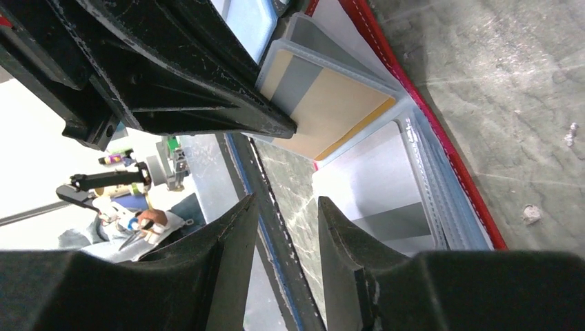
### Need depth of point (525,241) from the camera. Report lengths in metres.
0.105 metres

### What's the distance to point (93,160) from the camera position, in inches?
96.9 inches

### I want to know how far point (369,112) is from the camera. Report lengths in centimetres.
13.8 centimetres

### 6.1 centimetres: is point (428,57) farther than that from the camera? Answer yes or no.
Yes

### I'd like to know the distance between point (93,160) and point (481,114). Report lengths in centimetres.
294.1 centimetres

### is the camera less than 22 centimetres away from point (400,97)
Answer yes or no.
Yes

